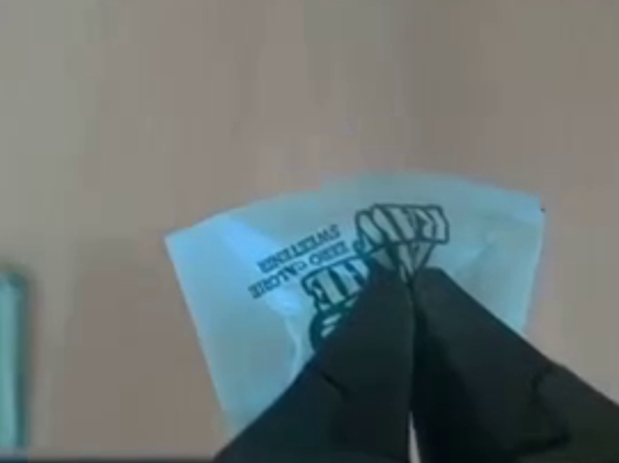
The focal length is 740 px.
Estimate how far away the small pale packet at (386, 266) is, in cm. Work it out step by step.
True size ≈ 6.0 cm
Endpoints: (197, 332), (542, 213)
Size in the image = sqrt((542 - 197)^2 + (332 - 213)^2) = 365 px
Distance from the camera = focal length * true size / size in the image = 740 * 6.0 / 365 = 12.2 cm
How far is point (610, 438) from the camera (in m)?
0.062
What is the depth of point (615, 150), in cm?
22.8
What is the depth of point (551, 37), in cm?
23.6
